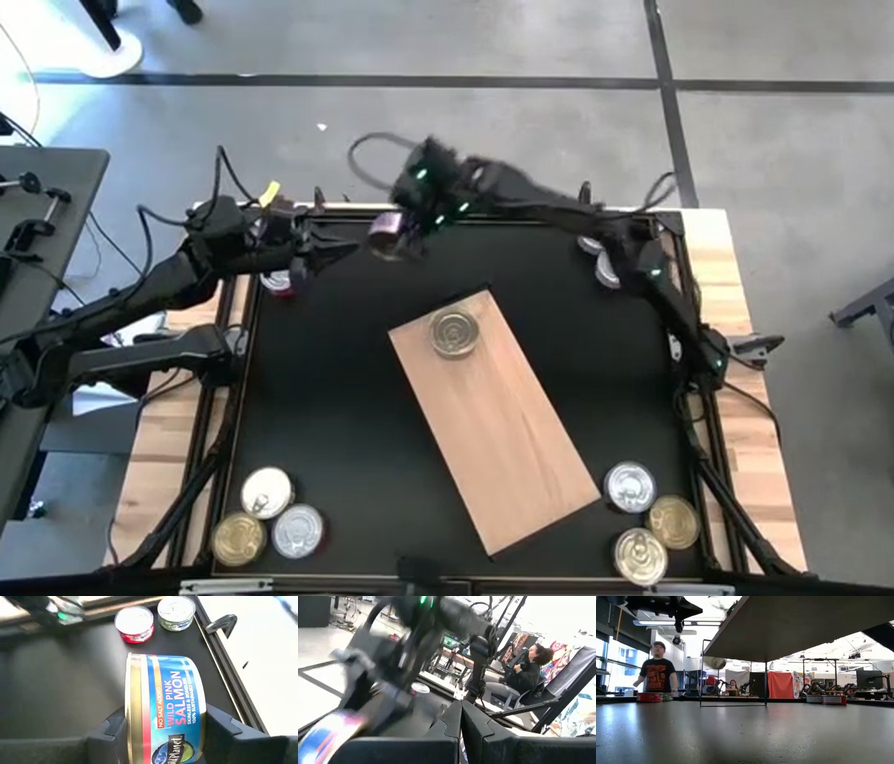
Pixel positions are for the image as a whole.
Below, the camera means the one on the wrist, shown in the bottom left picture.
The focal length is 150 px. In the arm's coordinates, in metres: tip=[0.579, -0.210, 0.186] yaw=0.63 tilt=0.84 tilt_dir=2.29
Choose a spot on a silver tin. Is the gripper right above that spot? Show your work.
Silver tin: at (176, 613)
Where the gripper would land: (165, 706)
Error right in the picture: about 0.034 m
Error up in the picture: about 0.261 m
Picture right, in the arm's axes = (cos(yaw), sin(yaw)) = (cos(0.63), sin(0.63)) = (0.808, 0.589)
Picture up, in the arm's axes = (-sin(yaw), cos(yaw)) = (-0.589, 0.808)
Move = error right * picture right + error up * picture up = 0.034 * (0.808, 0.589) + 0.261 * (-0.589, 0.808) = (-0.126, 0.231) m
New position = tip + move = (0.579, -0.210) + (-0.126, 0.231) = (0.453, 0.021) m
Distance to move = sqrt((-0.126)^2 + 0.231^2) = 0.263 m
Lined up (within 0.02 m)? 0.263 >= 0.02, so no
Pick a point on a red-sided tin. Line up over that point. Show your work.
Red-sided tin: at (135, 624)
Where the gripper would land: (165, 706)
Error right in the picture: about -0.059 m
Error up in the picture: about 0.232 m
Picture right, in the arm's axes = (cos(yaw), sin(yaw)) = (cos(0.63), sin(0.63)) = (0.808, 0.589)
Picture up, in the arm's axes = (-sin(yaw), cos(yaw)) = (-0.589, 0.808)
Move = error right * picture right + error up * picture up = -0.059 * (0.808, 0.589) + 0.232 * (-0.589, 0.808) = (-0.184, 0.153) m
New position = tip + move = (0.579, -0.210) + (-0.184, 0.153) = (0.395, -0.057) m
Distance to move = sqrt((-0.184)^2 + 0.153^2) = 0.239 m
Lined up before the move (within 0.02 m)? 0.239 >= 0.02, so no
